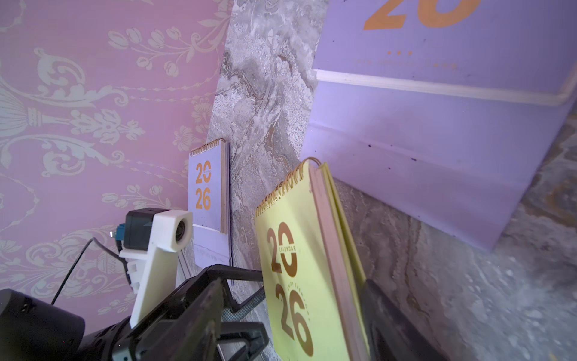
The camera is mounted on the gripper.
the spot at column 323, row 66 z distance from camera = 176 mm.
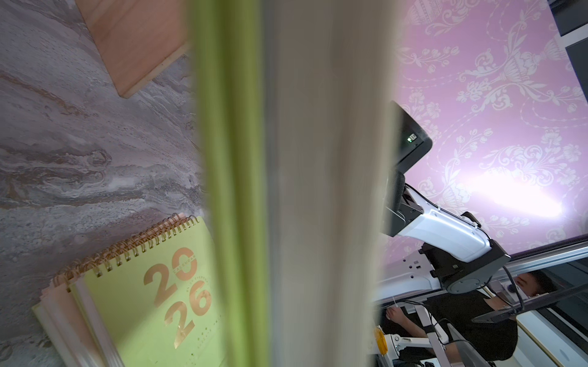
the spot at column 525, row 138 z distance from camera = 629 mm.
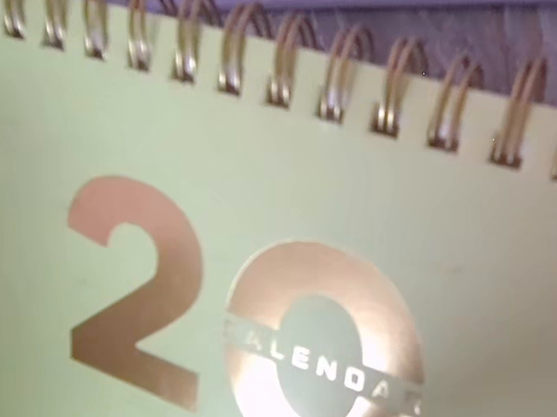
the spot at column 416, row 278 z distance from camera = 76 mm.
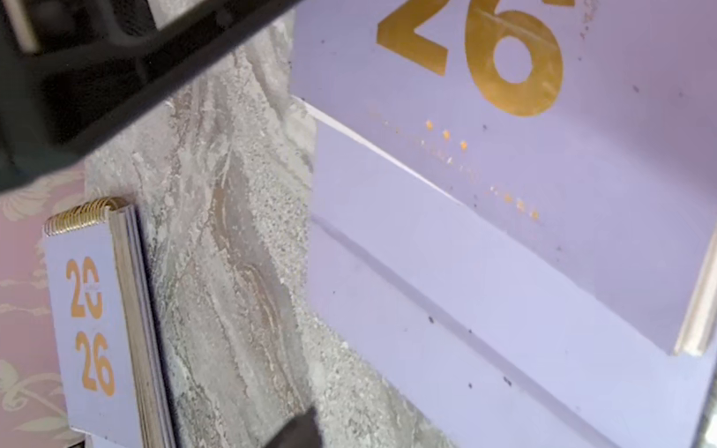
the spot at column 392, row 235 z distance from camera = 207 mm.
